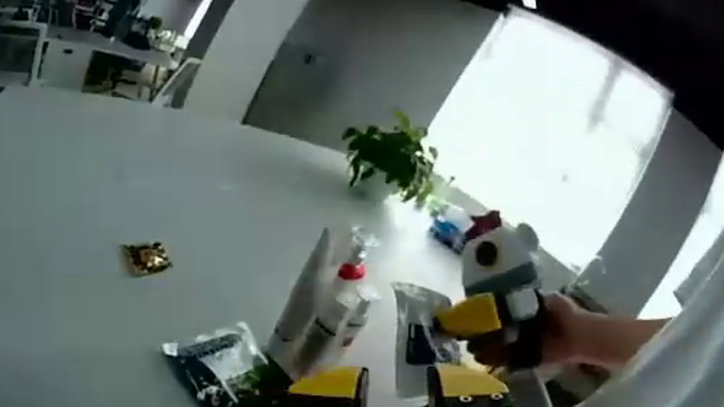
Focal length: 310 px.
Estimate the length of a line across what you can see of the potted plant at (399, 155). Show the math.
True size ≈ 36.8 cm
Endpoints: (344, 139), (433, 165)
Size in the image = √((433 - 344)² + (165 - 139)²) = 93 px
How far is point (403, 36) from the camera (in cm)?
267.3
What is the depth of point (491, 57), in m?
2.369
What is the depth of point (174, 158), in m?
0.592
